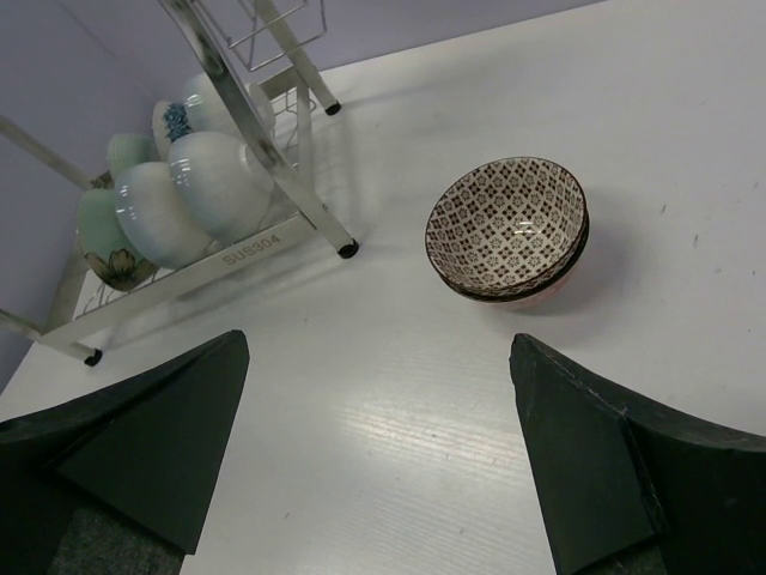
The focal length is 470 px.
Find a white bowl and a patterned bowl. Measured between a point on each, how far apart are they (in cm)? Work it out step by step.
White bowl: at (156, 221), depth: about 46.8 cm
Patterned bowl: at (506, 227), depth: about 39.0 cm
Gap in the image plane: about 33.1 cm
Depth gap = 46.8 - 39.0 = 7.8 cm
Total distance = sqrt(gap in the image plane^2 + depth gap^2) = sqrt(33.1^2 + 7.8^2) = 34.0 cm
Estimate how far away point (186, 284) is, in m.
0.492
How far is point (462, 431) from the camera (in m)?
0.351
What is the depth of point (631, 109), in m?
0.431
